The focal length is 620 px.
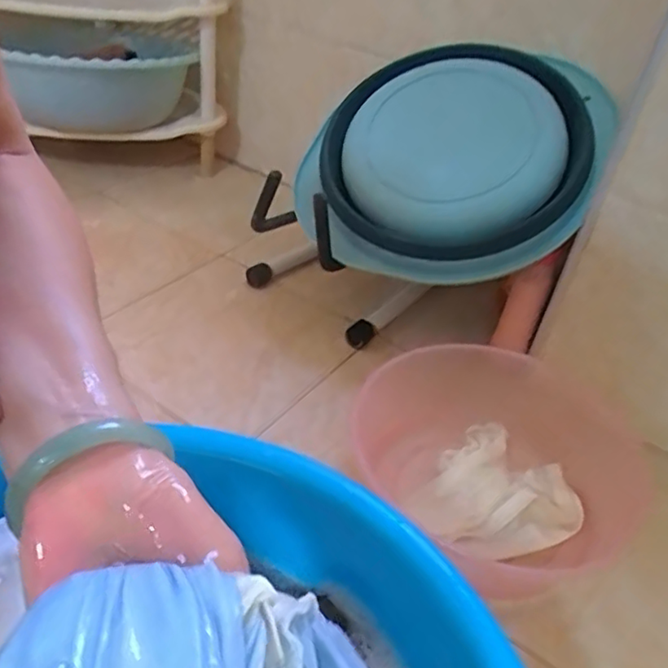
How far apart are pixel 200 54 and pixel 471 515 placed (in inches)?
35.04

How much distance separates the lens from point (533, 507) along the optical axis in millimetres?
618

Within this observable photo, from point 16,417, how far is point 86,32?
119.0 cm

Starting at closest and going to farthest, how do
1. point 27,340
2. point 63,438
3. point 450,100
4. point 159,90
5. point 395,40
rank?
point 63,438 < point 27,340 < point 450,100 < point 395,40 < point 159,90

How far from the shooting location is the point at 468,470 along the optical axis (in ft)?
2.155

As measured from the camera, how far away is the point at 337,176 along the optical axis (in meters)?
0.795

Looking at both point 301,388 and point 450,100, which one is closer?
point 301,388

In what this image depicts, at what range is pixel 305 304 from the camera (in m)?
0.931

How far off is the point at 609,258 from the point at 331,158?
364mm

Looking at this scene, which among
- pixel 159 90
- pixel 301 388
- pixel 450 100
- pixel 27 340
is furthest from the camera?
pixel 159 90

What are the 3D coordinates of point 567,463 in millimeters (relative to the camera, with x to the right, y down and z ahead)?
(278, 155, 732)

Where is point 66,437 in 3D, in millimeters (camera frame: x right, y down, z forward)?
(-109, 42, 250)

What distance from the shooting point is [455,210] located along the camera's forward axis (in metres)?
0.766

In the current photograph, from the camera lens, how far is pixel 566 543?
643 mm

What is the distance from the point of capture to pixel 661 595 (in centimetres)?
60.1

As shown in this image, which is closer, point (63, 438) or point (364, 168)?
point (63, 438)

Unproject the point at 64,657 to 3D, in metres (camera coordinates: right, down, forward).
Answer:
(-0.077, 0.092, 0.175)

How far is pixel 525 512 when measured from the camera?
61.9 cm

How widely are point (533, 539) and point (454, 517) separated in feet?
0.258

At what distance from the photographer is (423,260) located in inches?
28.77

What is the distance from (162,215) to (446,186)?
501mm

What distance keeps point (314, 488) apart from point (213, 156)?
894 millimetres

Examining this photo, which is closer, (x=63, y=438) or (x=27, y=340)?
(x=63, y=438)
